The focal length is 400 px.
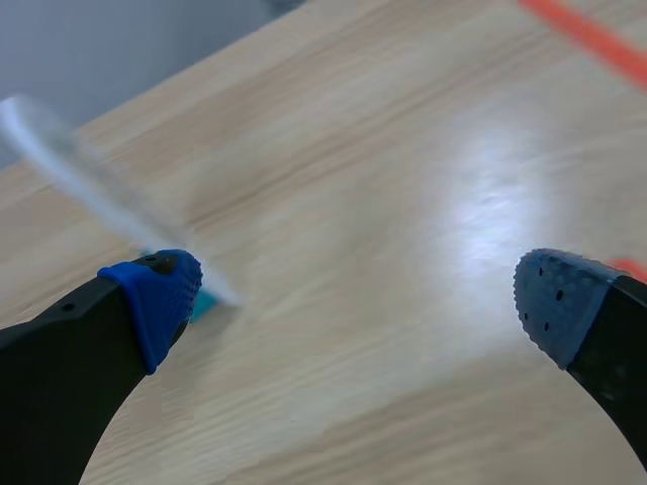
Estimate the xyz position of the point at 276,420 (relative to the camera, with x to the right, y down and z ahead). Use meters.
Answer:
(-0.028, 0.095, 0.220)

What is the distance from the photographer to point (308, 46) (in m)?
0.380

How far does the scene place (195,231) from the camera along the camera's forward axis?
30.8 centimetres

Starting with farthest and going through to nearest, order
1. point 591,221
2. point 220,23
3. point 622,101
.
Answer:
point 220,23, point 622,101, point 591,221

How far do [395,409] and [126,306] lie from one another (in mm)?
158

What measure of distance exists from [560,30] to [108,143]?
418 mm

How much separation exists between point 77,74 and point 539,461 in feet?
2.324

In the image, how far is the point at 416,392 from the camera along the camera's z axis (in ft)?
0.673

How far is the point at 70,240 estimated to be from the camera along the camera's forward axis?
1.148ft

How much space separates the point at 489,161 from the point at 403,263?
9.0 centimetres

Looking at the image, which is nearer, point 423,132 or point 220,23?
point 423,132

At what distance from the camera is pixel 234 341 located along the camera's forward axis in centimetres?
25.2

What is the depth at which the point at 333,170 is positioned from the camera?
295 millimetres

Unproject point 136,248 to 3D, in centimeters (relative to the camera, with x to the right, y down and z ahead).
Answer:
(-15.3, -0.2, 31.9)

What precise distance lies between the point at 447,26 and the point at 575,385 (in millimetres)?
295

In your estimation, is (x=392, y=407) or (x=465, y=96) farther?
(x=465, y=96)

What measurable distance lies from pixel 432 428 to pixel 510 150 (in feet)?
0.587

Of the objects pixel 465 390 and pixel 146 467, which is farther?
pixel 146 467

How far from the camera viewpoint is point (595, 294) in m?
0.081

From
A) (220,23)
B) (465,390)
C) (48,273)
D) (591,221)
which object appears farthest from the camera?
(220,23)

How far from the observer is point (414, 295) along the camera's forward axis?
23.0cm

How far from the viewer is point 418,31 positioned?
34.2cm

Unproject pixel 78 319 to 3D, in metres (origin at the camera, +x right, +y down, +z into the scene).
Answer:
(-0.045, 0.013, 0.072)
